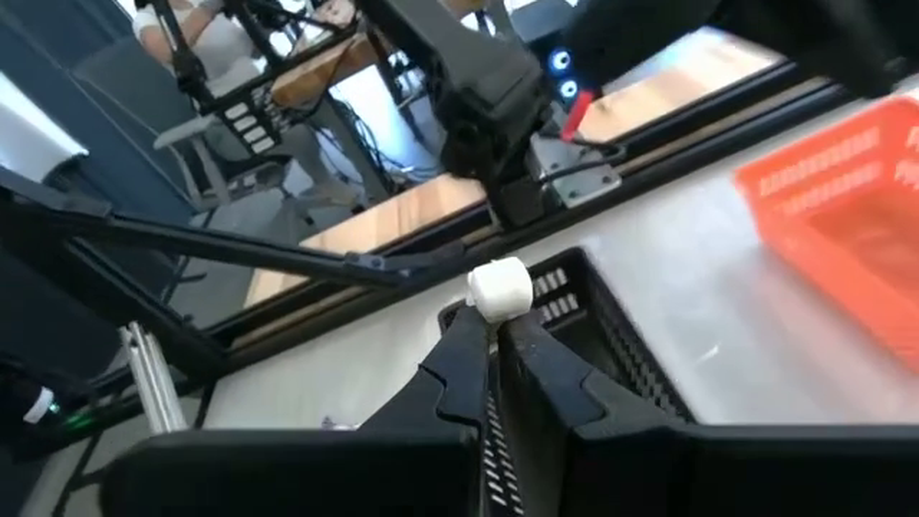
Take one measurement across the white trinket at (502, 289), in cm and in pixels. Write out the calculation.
Physical size: about 1.5 cm
Endpoints: (469, 304), (530, 278)
Size in pixels = sqrt((530 - 469)^2 + (304 - 278)^2) = 66 px
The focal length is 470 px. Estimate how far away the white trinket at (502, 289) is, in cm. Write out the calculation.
Depth = focal length * physical size / size in pixels = 470 * 1.5 / 66 = 10.7 cm
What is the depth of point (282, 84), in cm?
151.9
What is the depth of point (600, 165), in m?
0.432
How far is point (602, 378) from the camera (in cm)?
7.3
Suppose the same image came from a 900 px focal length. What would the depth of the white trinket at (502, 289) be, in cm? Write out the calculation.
Depth = focal length * physical size / size in pixels = 900 * 1.5 / 66 = 20.5 cm
